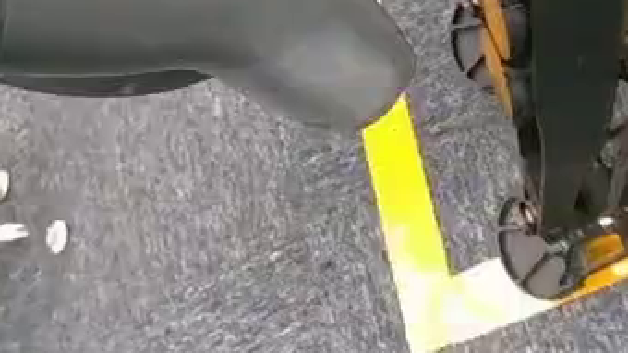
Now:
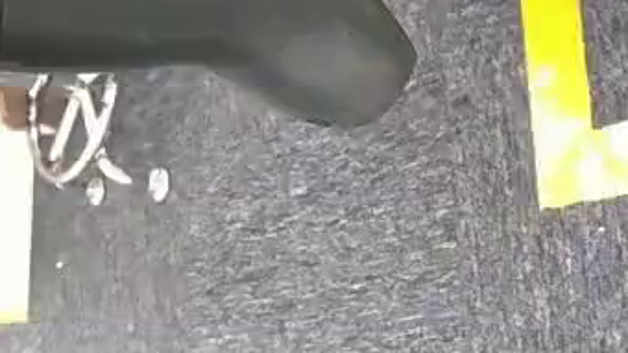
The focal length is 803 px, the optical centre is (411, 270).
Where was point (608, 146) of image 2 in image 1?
[466, 290]
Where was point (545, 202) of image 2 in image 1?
[417, 349]
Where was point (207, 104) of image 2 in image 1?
[76, 296]
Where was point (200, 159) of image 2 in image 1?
[71, 352]
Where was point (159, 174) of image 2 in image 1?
out of view
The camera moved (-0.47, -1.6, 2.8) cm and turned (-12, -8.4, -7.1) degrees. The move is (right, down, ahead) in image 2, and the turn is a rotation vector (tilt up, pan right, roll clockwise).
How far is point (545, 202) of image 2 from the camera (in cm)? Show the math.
Match in image 1: (417, 349)
Lens distortion: small
Corrected for the turn = (417, 349) rotated by (12, 8.4, 7.1) degrees = (536, 188)
Parallax in y = 188 - 202 = -14 px
Pixels from centre = 188 - 270 = -82 px
Depth = (focal length × move down - pixels from centre × move ahead) / parallax = (803 × (-1.6) - (-82) × 2.8) / (-14) = (-1284.8 - (-229.6)) / (-14) = -1055.2 / (-14) = 75.4 cm
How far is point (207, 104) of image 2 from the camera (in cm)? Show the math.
Match in image 1: (76, 296)
Lens distortion: small
Corrected for the turn = (76, 296) rotated by (12, 8.4, 7.1) degrees = (212, 96)
Parallax in y = 96 - 104 = -8 px, too small to triangulate
Estimated depth ≈ 112.7 cm
